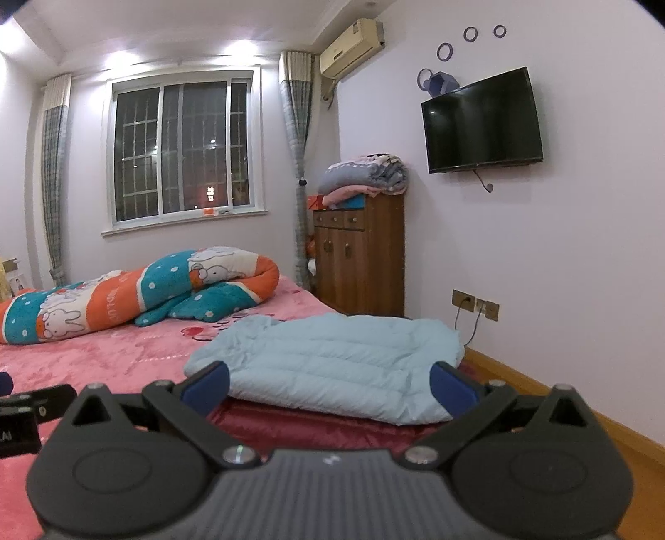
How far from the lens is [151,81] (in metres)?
1.883

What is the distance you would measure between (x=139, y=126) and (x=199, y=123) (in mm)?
556

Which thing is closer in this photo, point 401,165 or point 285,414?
point 285,414

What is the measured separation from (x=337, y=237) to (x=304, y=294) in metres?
0.986

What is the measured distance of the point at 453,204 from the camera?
4.860ft

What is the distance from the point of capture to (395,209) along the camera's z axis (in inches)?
71.73

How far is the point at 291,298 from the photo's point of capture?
1.168 m

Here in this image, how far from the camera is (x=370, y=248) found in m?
1.826

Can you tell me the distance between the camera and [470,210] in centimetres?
138.3

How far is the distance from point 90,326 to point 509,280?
173.0cm

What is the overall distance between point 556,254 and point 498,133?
1.825 ft

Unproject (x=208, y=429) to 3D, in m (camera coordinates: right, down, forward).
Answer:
(-0.029, 0.032, 0.063)

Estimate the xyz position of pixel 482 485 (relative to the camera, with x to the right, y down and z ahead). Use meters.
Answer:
(0.027, 0.035, 0.042)

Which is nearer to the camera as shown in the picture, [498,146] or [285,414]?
[285,414]

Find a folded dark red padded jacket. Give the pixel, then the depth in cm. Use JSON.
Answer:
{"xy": [316, 428], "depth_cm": 40.2}

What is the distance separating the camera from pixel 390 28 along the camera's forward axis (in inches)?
60.25

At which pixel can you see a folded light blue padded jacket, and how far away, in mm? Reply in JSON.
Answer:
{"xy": [337, 357], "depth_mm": 463}

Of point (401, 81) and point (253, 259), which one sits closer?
point (253, 259)

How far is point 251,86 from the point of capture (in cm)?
226.8
